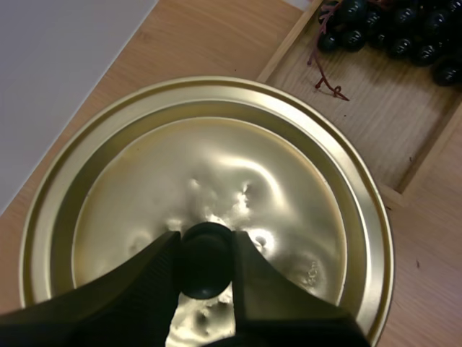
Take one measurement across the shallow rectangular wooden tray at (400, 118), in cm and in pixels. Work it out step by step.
True size: about 15.9 cm
Edge pixels: (281, 44), (435, 157)
Apparent size = sqrt((435 - 281)^2 + (157 - 44)^2) = 191 px
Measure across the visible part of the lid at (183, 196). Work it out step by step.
True size: about 16.2 cm
Edge pixels: (42, 181), (387, 220)
Apparent size = sqrt((387 - 42)^2 + (220 - 181)^2) = 347 px
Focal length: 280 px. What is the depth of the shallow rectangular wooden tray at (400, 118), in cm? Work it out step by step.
Distance from the camera = focal length * true size / apparent size = 280 * 15.9 / 191 = 23.3 cm
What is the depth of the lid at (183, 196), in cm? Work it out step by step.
Distance from the camera = focal length * true size / apparent size = 280 * 16.2 / 347 = 13.1 cm
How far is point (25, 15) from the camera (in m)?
0.313
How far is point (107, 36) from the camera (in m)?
0.297
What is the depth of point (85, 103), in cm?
28.8
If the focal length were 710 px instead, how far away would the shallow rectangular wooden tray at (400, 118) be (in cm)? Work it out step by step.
Distance from the camera = focal length * true size / apparent size = 710 * 15.9 / 191 = 59.1 cm
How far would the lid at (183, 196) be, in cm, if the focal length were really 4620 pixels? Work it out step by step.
Distance from the camera = focal length * true size / apparent size = 4620 * 16.2 / 347 = 215.7 cm
